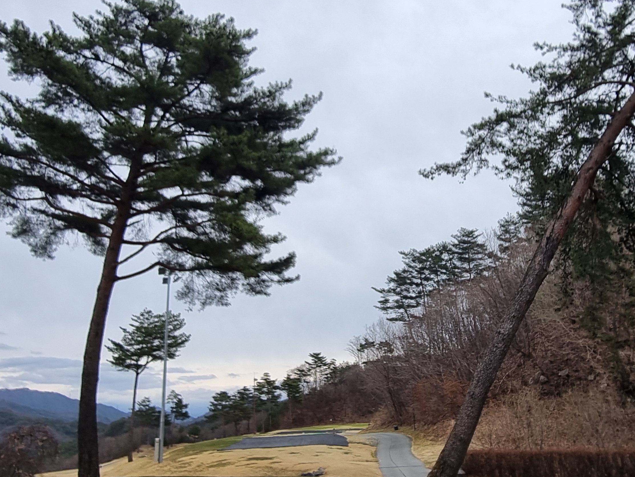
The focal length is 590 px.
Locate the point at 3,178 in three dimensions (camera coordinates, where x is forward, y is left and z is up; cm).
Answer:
(1634, 792, 158)

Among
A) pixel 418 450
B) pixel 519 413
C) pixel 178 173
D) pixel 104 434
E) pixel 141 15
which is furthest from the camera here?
pixel 104 434

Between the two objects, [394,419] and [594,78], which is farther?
[394,419]

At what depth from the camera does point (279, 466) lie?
22197 millimetres

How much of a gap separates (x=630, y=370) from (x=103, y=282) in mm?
19212

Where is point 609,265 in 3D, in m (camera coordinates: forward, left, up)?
(13.11, -6.85, -0.65)

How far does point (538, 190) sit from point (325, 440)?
26037 millimetres

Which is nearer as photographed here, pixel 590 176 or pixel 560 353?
pixel 590 176

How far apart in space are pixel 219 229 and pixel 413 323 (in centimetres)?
3224

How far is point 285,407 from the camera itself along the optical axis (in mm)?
74996

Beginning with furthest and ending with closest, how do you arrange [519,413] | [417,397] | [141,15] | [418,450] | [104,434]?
[104,434] → [417,397] → [418,450] → [519,413] → [141,15]

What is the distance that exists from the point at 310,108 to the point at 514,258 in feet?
63.9

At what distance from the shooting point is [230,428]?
262ft

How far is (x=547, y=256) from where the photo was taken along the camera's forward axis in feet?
37.2

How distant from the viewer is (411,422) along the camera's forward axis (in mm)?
44114

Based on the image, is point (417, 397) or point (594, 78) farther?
point (417, 397)

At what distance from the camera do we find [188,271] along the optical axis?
58.9 feet

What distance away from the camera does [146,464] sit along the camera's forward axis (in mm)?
34617

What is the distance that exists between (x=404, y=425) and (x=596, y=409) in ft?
87.3

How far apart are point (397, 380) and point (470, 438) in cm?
3835

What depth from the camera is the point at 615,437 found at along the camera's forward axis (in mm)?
18998

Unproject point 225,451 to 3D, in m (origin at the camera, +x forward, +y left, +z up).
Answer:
(31.13, 4.44, -10.62)

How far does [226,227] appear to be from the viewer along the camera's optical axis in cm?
1593
